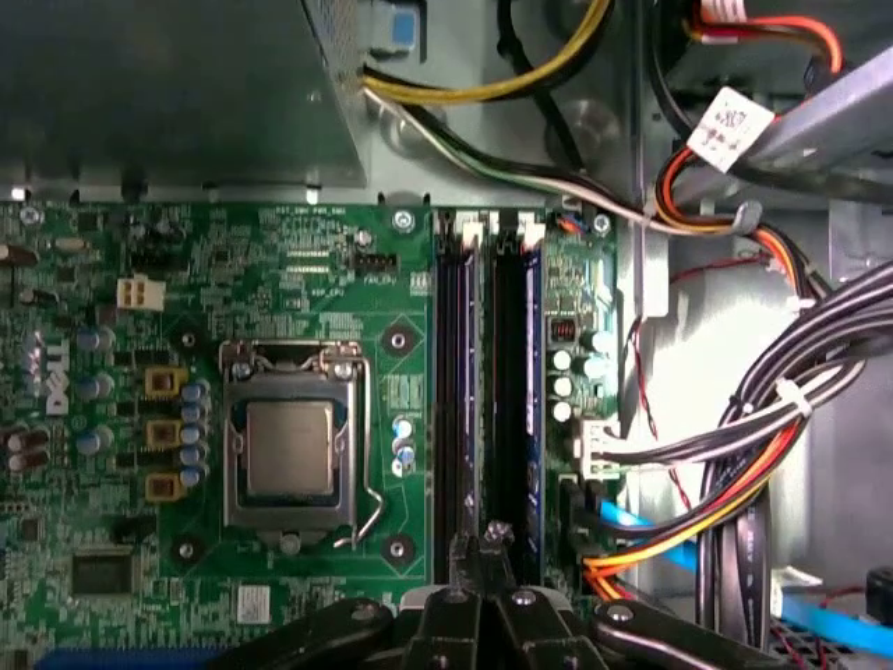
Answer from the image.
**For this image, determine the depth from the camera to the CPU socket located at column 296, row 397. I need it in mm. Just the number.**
193

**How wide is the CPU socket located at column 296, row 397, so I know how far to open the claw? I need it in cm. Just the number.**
4.9

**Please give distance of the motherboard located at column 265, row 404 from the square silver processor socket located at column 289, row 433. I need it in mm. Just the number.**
13

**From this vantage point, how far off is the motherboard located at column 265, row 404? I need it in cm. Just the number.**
19.3

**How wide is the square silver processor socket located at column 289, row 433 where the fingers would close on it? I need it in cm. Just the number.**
3.0

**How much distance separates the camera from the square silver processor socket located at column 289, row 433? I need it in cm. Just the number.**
19.2

